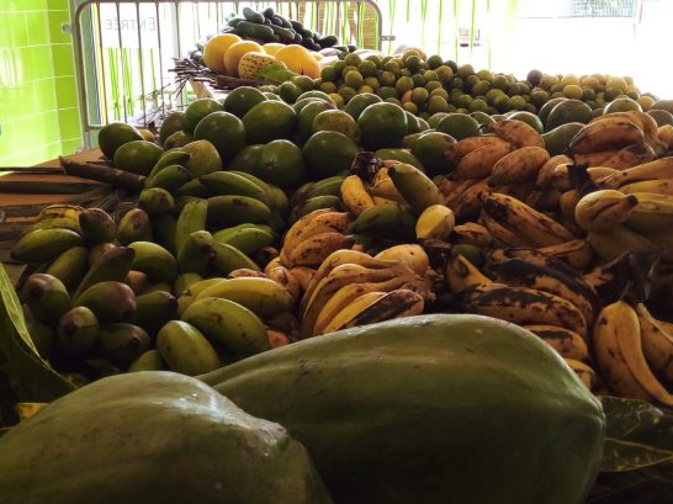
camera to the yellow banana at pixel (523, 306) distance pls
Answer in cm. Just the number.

98.0

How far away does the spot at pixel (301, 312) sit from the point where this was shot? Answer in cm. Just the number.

107.0

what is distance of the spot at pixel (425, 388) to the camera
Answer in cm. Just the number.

63.5

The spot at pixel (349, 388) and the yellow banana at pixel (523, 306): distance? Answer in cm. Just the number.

37.8

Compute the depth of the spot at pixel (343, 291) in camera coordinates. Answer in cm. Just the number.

101.2

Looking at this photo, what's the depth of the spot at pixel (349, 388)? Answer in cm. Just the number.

64.5

